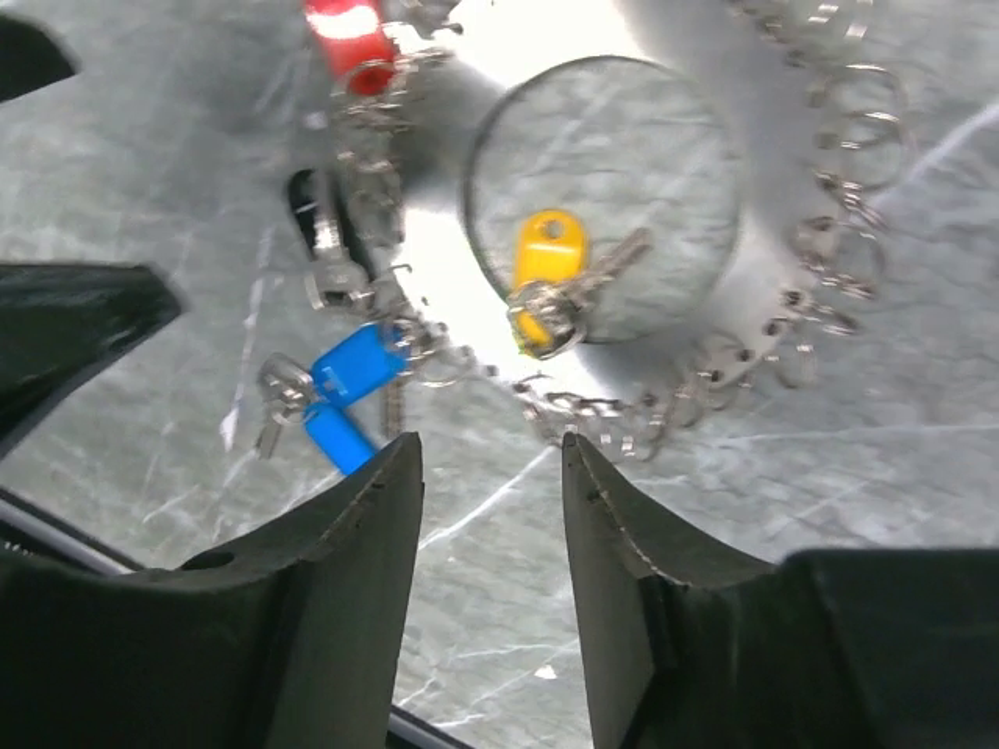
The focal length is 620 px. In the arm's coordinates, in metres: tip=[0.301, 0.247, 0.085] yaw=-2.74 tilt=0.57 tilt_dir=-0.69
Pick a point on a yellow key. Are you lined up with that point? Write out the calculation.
Yellow key: at (553, 234)
Going straight down, the gripper lands at: (553, 355)
Offset right in the image ~ -0.001 m
Offset up in the image ~ 0.041 m
Image right, in the arm's axes = (cos(yaw), sin(yaw)) = (cos(-2.74), sin(-2.74)) = (-0.920, -0.391)
Image up, in the arm's axes = (-sin(yaw), cos(yaw)) = (0.391, -0.920)
Move = offset right * image right + offset up * image up = -0.001 * (-0.920, -0.391) + 0.041 * (0.391, -0.920) = (0.017, -0.037) m
Target = tip + move = (0.301, 0.247) + (0.017, -0.037) = (0.318, 0.210) m
Length of the move = sqrt(0.017**2 + (-0.037)**2) = 0.041 m
Lined up (within 0.02 m)? 0.041 >= 0.02, so no
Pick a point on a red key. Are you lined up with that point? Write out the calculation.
Red key: at (359, 42)
Going straight down, the gripper lands at: (553, 355)
Offset right in the image ~ -0.062 m
Offset up in the image ~ 0.098 m
Image right, in the arm's axes = (cos(yaw), sin(yaw)) = (cos(-2.74), sin(-2.74)) = (-0.920, -0.391)
Image up, in the arm's axes = (-sin(yaw), cos(yaw)) = (0.391, -0.920)
Move = offset right * image right + offset up * image up = -0.062 * (-0.920, -0.391) + 0.098 * (0.391, -0.920) = (0.095, -0.066) m
Target = tip + move = (0.301, 0.247) + (0.095, -0.066) = (0.396, 0.181) m
Length of the move = sqrt(0.095**2 + (-0.066)**2) = 0.116 m
Lined up (within 0.02 m)? 0.116 >= 0.02, so no
